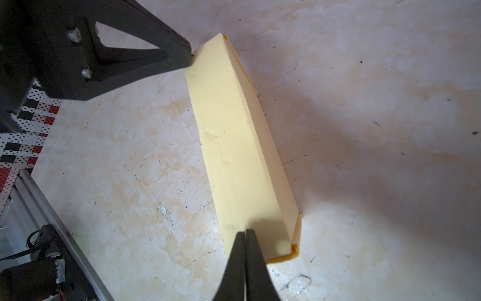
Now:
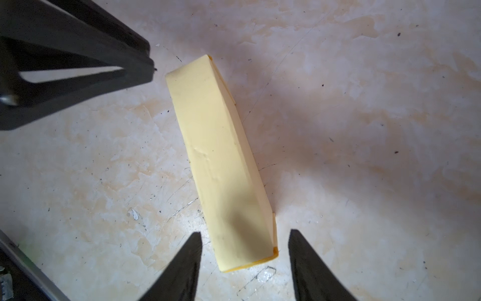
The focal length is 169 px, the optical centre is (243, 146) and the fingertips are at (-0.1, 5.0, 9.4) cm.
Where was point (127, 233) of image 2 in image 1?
[156, 228]
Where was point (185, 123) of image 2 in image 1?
[198, 104]
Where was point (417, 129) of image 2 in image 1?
out of view
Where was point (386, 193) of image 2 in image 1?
[461, 186]
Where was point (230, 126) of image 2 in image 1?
[242, 104]
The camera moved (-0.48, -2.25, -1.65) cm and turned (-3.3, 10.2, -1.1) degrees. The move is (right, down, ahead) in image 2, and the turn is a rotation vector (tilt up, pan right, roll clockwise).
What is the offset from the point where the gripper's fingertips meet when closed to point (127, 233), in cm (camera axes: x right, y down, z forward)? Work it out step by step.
In image 1: (156, 228)
Lens distortion: small
Corrected for the turn = (156, 228) rotated by (3.3, -10.2, 1.1) degrees = (115, 223)
Disparity in x = 115 - 127 = -12 px
Pixels from centre = 115 - 243 = -128 px
Depth = (focal length * move right - pixels from centre * move ahead) / disparity = (169 * (-0.48) - (-128) * (-1.65)) / (-12) = (-81.12 - 211.2) / (-12) = -292.32 / (-12) = 24.4 cm
Right of the camera ~ -16.9 cm
Down from the camera ~ 11.8 cm
Offset = (right, down, depth) - fingertips = (-16.9, 11.8, 24.4) - (-0.1, 5.0, 9.4) = (-16.8, 6.8, 15.0) cm
Is that point where the fingertips would close? no
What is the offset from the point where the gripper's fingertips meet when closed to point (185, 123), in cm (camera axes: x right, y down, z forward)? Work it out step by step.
In image 1: (198, 104)
Lens distortion: small
Corrected for the turn = (198, 104) rotated by (3.3, -10.2, 1.1) degrees = (164, 89)
Disparity in y = 89 - 123 = -34 px
Pixels from centre = 89 - 146 = -57 px
Depth = (focal length * move down - pixels from centre * move ahead) / disparity = (169 * (-2.25) - (-57) * (-1.65)) / (-34) = (-380.25 - 94.05) / (-34) = -474.3 / (-34) = 14.0 cm
Right of the camera = (x - centre x) * depth / focal length = (185 - 243) * 14.0 / 169 = -4.8 cm
Down from the camera = (y - centre y) * depth / focal length = (123 - 146) * 14.0 / 169 = -1.9 cm
Offset = (right, down, depth) - fingertips = (-4.8, -1.9, 14.0) - (-0.1, 5.0, 9.4) = (-4.7, -6.9, 4.6) cm
Is that point where the fingertips would close? no
